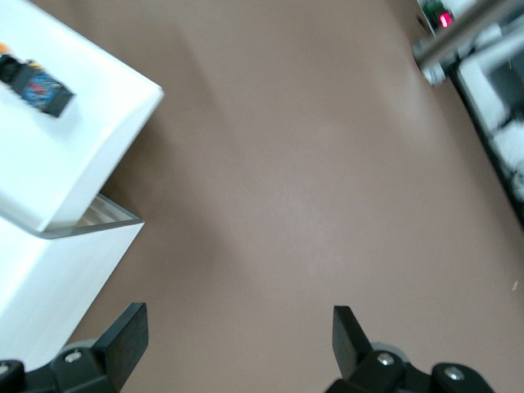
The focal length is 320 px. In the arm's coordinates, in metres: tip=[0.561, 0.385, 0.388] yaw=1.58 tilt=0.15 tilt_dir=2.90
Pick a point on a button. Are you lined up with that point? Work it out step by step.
Button: at (33, 83)
Going straight down, the gripper lands at: (247, 239)
Error right in the image ≈ -0.207 m
Error up in the image ≈ 0.182 m
Image right, in the arm's axes = (cos(yaw), sin(yaw)) = (cos(1.58), sin(1.58)) = (-0.009, 1.000)
Image up, in the arm's axes = (-sin(yaw), cos(yaw)) = (-1.000, -0.009)
Move = error right × image right + error up × image up = -0.207 × (-0.009, 1.000) + 0.182 × (-1.000, -0.009) = (-0.180, -0.209) m
New position = tip + move = (0.561, 0.385) + (-0.180, -0.209) = (0.381, 0.176) m
Distance to move = √((-0.180)² + (-0.209)²) = 0.276 m
Lined up (within 0.02 m)? 0.276 ≥ 0.02, so no
